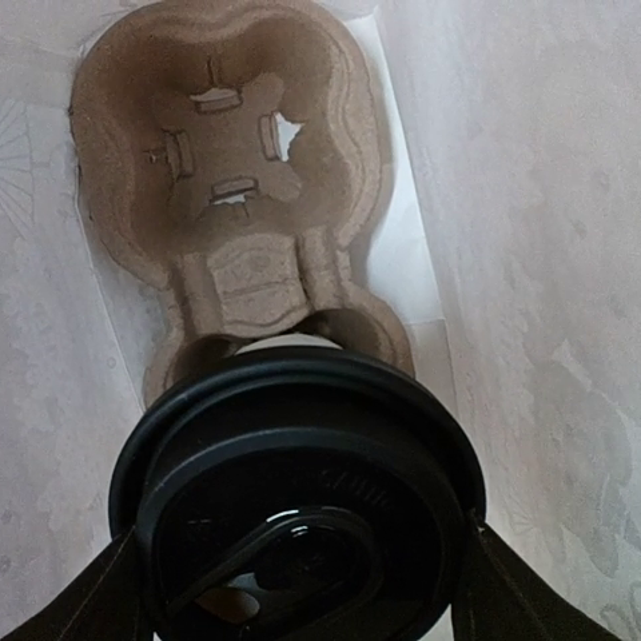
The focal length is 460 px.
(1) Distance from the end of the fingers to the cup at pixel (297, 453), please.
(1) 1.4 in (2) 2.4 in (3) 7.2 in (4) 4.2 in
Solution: 1
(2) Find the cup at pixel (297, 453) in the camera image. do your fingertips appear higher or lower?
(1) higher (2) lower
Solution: 2
